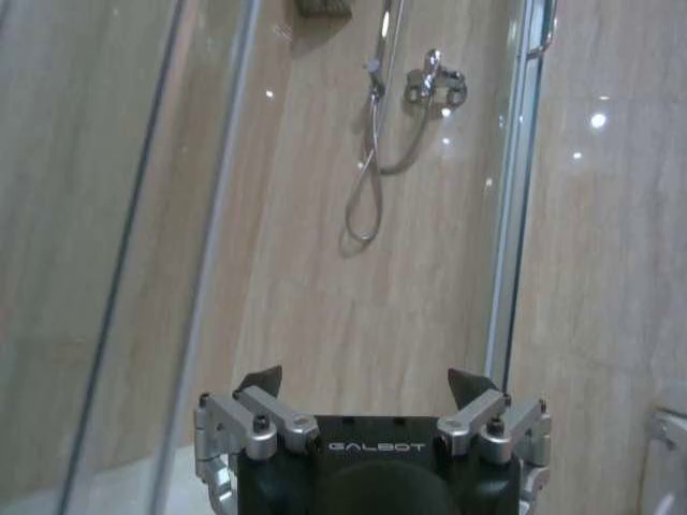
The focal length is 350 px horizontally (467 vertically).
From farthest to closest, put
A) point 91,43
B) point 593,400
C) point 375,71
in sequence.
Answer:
point 375,71, point 593,400, point 91,43

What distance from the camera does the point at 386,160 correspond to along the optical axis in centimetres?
117.7

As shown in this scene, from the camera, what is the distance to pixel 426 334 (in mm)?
1058

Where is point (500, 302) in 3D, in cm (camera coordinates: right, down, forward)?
(27.7, 5.1, 62.8)

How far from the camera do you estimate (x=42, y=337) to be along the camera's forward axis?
1.878 ft

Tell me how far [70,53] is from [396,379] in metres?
0.937

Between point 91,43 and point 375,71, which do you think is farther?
point 375,71

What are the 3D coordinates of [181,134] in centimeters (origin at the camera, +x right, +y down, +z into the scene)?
(-39.3, -23.3, 83.8)

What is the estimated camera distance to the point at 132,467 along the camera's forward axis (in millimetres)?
782

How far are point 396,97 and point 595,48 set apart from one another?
601 mm

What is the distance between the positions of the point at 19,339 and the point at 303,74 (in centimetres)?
103.5

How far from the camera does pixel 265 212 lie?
125.1 centimetres

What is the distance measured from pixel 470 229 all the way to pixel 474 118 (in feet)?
0.913

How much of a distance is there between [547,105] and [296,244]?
0.852 metres

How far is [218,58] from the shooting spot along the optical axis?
0.918 meters

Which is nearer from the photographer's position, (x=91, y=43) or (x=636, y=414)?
(x=91, y=43)

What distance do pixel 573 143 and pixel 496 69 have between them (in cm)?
29.6

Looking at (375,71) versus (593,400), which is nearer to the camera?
(593,400)

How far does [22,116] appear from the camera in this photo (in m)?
0.538

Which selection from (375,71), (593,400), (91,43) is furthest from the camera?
(375,71)

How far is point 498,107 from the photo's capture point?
3.635 ft

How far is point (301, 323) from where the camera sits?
1.165 m

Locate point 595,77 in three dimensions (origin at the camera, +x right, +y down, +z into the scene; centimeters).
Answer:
(74.4, -41.9, 104.0)
